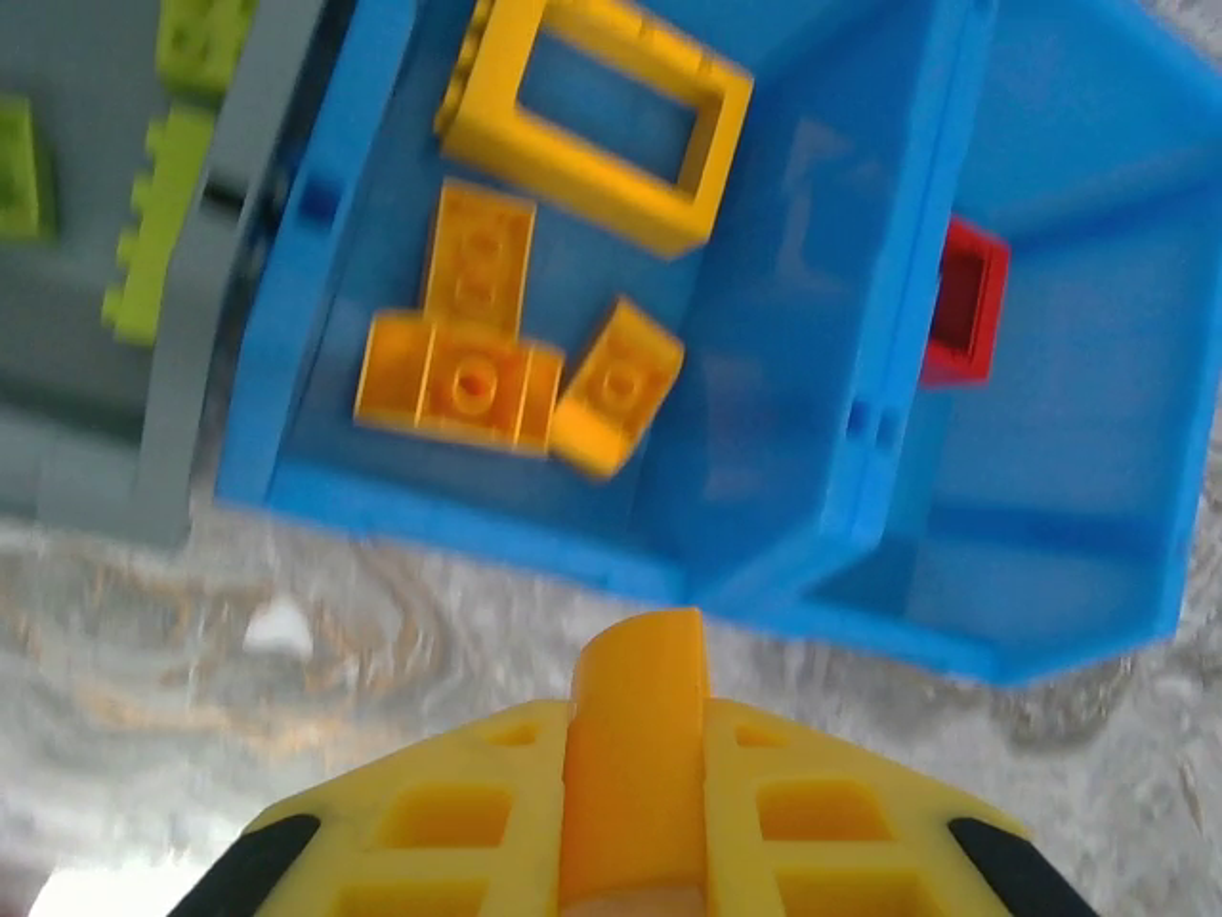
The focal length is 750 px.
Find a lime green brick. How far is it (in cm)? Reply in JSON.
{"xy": [31, 157], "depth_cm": 19.6}
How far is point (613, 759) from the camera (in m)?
0.075
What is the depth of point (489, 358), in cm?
22.9
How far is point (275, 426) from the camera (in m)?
0.163
